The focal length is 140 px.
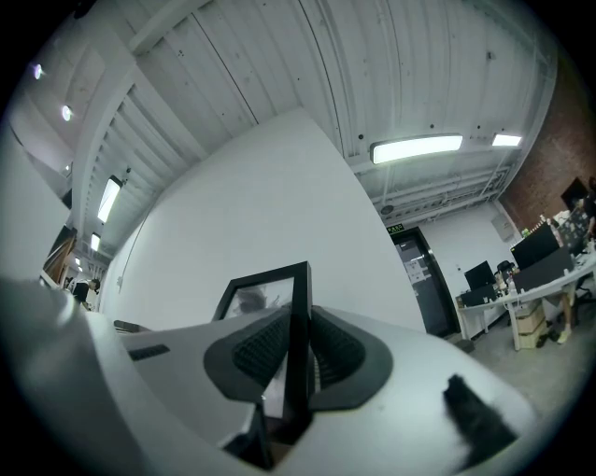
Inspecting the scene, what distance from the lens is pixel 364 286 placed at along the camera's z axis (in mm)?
212

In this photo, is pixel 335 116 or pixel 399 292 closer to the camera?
pixel 399 292

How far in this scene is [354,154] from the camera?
1486 millimetres

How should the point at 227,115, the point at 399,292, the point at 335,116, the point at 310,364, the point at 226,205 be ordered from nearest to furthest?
the point at 310,364 → the point at 399,292 → the point at 226,205 → the point at 227,115 → the point at 335,116

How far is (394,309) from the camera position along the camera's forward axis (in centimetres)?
17.8

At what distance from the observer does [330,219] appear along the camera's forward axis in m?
0.30

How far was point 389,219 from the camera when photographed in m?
2.51

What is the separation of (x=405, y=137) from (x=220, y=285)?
1715mm

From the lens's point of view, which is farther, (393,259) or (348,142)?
(348,142)

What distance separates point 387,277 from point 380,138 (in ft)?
6.01

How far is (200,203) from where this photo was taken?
58.9 centimetres

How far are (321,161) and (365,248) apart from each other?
329mm

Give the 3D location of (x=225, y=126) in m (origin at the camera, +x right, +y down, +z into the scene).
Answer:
(-0.710, -1.086, 1.083)

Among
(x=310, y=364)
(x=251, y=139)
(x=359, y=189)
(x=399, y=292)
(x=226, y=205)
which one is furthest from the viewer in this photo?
(x=251, y=139)

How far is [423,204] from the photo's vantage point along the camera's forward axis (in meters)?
2.17

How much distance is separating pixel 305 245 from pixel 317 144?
44.7cm

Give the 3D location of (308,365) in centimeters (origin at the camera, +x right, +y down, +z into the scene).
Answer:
(0.8, 9.9, 8.8)

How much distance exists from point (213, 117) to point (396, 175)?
235.1cm

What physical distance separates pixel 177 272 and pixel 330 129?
1.69 m

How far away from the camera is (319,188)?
0.36 meters

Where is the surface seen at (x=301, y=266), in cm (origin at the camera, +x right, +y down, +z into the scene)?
(0.3, 3.0, 14.5)

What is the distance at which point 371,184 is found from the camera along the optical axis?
6.071 ft

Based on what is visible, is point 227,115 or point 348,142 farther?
point 348,142
